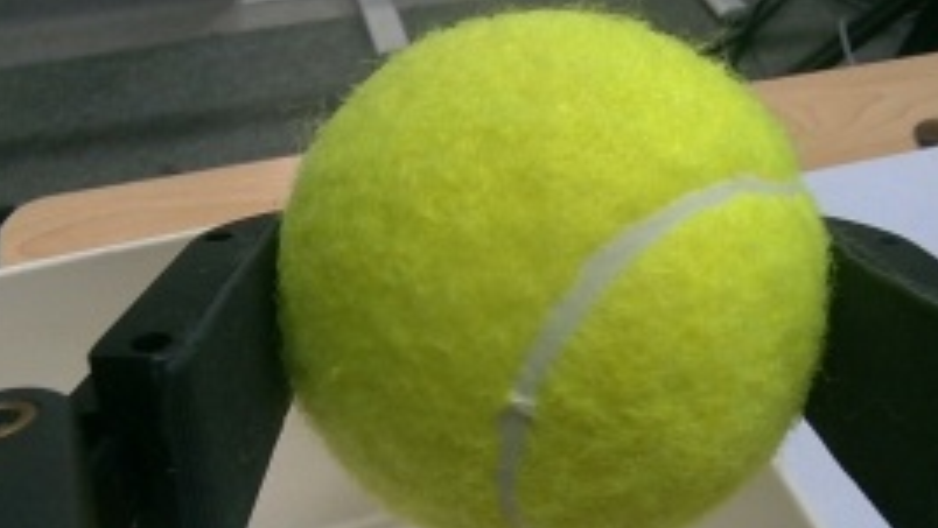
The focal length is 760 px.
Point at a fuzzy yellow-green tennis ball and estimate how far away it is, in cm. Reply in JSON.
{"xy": [551, 260], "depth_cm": 7.8}
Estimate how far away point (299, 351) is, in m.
0.095
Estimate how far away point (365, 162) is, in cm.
8.6
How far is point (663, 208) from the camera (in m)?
0.078
